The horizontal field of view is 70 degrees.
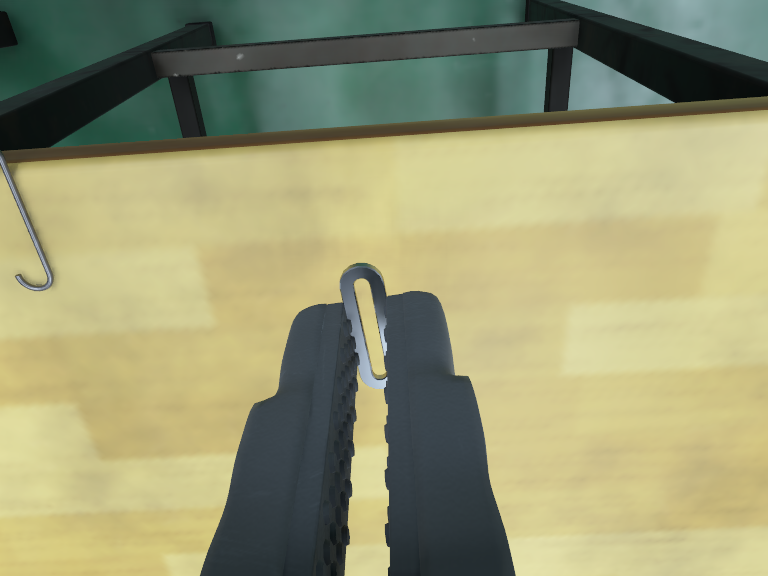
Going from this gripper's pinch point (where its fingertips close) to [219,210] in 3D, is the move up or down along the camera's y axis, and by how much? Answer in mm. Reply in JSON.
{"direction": "up", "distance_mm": 18}

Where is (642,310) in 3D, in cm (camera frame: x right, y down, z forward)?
(7.7, 0.7, 16.5)

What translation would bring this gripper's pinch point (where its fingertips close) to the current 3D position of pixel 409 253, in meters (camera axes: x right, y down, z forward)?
(0.010, -0.007, 0.021)

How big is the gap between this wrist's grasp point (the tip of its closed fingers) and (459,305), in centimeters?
3.9

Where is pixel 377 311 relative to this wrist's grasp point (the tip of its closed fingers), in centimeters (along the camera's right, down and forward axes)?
(0.1, 0.7, -2.3)

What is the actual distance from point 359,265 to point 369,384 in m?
0.029

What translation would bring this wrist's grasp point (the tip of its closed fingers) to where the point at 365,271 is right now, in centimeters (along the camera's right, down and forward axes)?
(-0.1, -0.1, -2.8)

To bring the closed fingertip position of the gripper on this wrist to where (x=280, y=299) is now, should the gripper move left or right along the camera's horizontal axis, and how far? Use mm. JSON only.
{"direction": "left", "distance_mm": 28}

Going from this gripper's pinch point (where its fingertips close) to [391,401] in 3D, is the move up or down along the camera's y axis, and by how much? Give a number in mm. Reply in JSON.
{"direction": "down", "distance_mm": 20}

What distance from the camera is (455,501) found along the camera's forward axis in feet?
0.213

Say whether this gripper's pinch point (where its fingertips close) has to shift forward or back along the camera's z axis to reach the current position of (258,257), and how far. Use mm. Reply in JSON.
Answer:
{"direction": "forward", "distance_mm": 21}

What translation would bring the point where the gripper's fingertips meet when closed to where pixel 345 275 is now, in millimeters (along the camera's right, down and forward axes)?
(-5, 0, -27)

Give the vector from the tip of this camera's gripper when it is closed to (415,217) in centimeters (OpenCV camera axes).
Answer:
(1.1, -1.7, 1.5)

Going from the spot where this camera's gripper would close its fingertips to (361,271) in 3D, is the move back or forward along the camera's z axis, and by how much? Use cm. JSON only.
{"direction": "back", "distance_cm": 2.8}

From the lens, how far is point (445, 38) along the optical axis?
14.84 inches

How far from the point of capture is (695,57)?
0.229 m

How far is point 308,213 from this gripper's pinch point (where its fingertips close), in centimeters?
2.9

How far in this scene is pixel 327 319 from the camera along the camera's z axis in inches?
4.18
